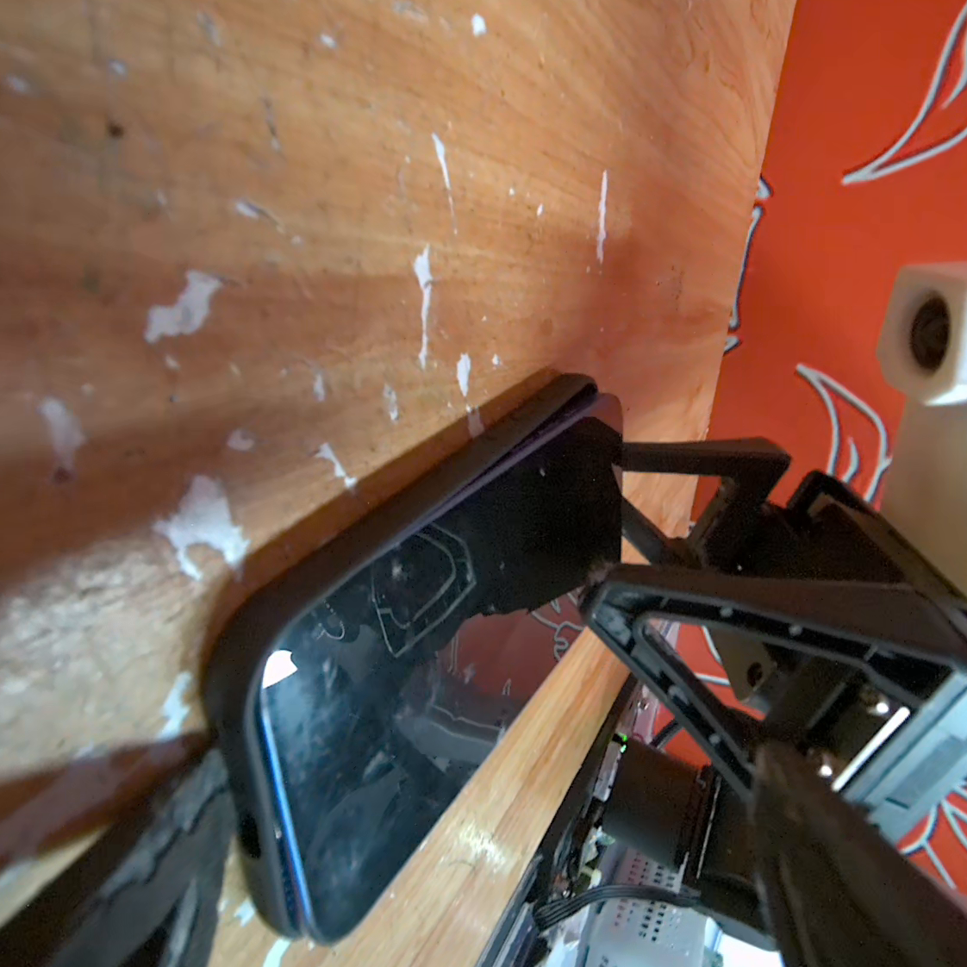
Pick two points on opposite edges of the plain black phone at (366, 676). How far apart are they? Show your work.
True size ≈ 14.8 cm
Edges: (239, 844), (591, 382)
Size in pixels = sqrt((591 - 239)^2 + (844 - 382)^2) = 581 px
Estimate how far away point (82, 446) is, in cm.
6.8
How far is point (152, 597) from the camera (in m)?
0.080
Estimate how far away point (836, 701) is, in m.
0.145
